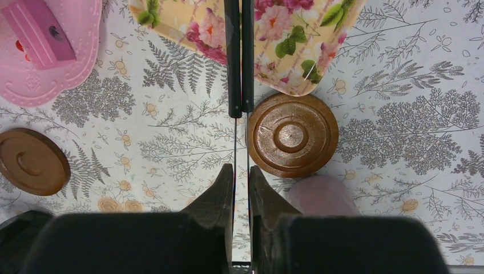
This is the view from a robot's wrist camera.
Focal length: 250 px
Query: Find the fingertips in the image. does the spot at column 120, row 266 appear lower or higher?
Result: lower
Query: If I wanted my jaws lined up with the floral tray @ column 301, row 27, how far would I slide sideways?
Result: right: 59 mm
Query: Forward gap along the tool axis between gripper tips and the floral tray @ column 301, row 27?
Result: 166 mm
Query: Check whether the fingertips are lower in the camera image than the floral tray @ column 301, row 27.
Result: yes
